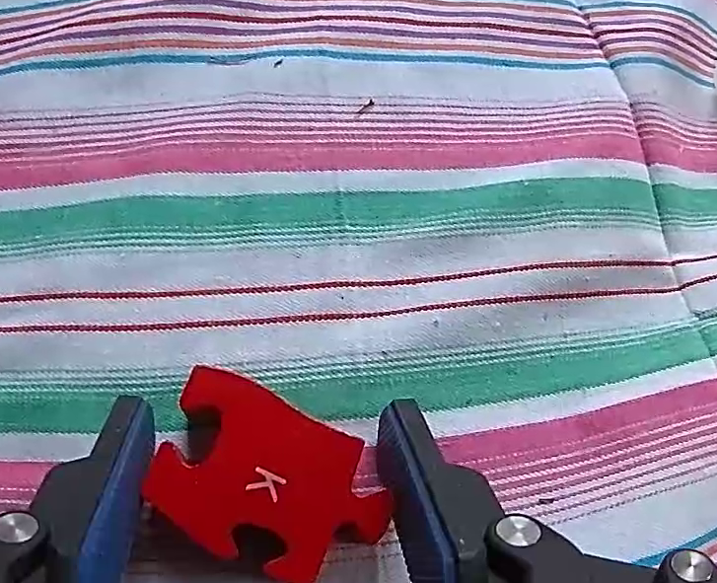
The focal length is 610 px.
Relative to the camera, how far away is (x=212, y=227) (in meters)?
0.140

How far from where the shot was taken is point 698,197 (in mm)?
171

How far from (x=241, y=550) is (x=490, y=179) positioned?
4.35 inches

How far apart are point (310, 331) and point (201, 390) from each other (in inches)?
1.24

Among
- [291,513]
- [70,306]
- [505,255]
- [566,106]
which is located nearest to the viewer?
[291,513]

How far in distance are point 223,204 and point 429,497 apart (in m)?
0.086

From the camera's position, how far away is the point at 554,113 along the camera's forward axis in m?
0.172

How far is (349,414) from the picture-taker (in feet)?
0.427

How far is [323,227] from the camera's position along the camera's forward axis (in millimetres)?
146

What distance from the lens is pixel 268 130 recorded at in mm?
153

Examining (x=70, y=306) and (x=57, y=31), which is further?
(x=57, y=31)

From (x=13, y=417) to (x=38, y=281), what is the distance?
0.033 m

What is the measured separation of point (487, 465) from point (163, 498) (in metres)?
0.070

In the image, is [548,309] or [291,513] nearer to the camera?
[291,513]

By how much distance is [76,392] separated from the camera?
12.1 centimetres

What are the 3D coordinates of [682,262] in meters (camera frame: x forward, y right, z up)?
(0.160, 0.096, 0.007)

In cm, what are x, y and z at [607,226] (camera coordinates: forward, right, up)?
(15.9, 7.0, 1.7)

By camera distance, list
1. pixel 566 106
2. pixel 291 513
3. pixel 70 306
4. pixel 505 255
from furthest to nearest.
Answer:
1. pixel 566 106
2. pixel 505 255
3. pixel 70 306
4. pixel 291 513

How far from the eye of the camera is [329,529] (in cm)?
10.6

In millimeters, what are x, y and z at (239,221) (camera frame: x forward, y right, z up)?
(143, -28, 17)

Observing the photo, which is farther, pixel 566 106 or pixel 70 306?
pixel 566 106

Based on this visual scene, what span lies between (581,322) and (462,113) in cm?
6.6

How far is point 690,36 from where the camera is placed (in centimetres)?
20.0
